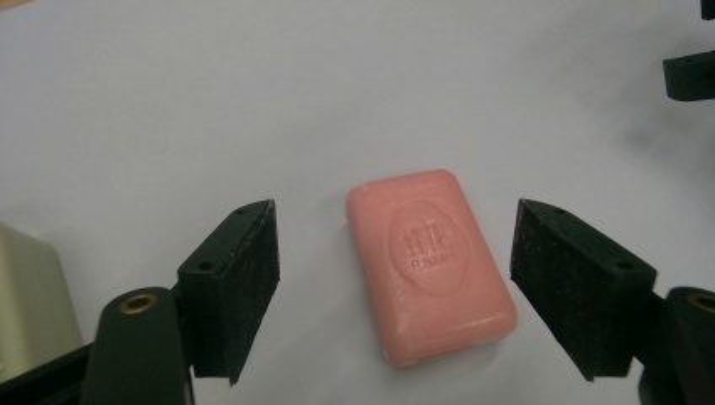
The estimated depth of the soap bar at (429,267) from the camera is 14.3 cm.
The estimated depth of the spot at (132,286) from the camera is 16.8 cm.
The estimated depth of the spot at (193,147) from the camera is 20.9 cm.
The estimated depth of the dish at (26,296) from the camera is 13.5 cm.
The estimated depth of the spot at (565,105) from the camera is 23.1 cm.
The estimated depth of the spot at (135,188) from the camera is 19.5 cm.
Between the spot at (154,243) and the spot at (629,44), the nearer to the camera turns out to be the spot at (154,243).
